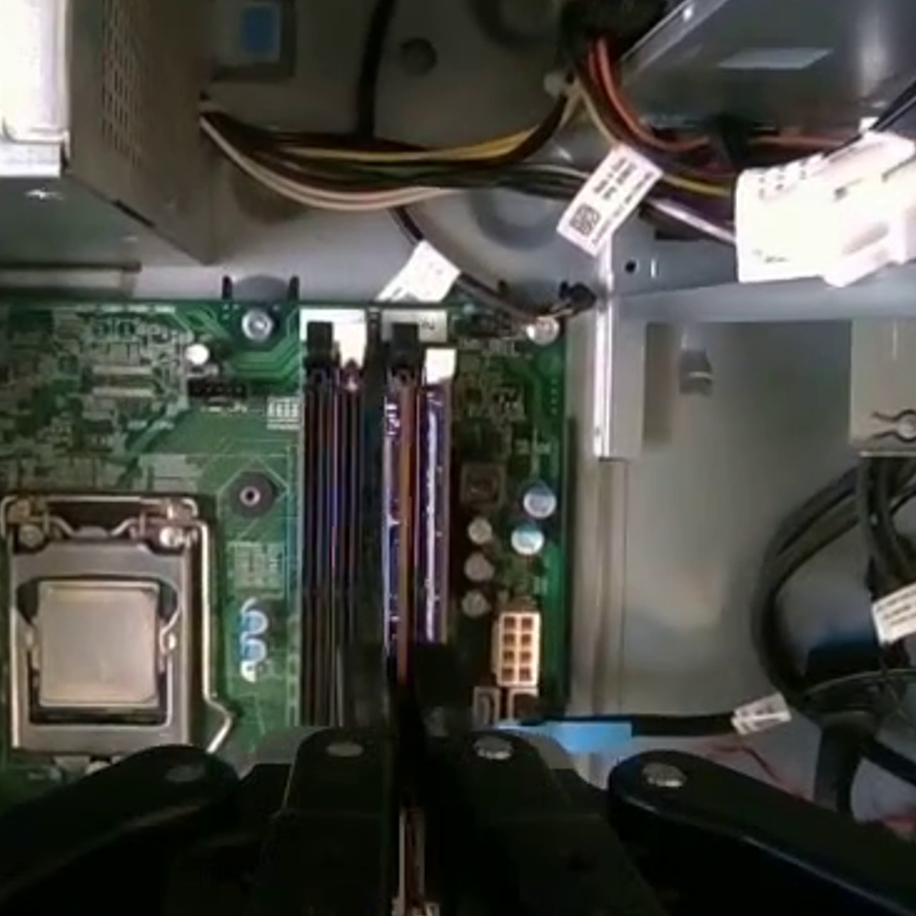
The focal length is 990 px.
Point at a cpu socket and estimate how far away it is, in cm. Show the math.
Pixel: (111, 590)
Edge pixels: (12, 629), (209, 617)
Size in the image = √((209 - 12)² + (629 - 617)²) = 197 px
Actual size ≈ 5.0 cm
Distance from the camera = focal length · actual size / size in the image = 990 · 5.0 / 197 = 25.1 cm
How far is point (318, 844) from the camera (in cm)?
9.0
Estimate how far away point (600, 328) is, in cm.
25.9
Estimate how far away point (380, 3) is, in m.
0.254
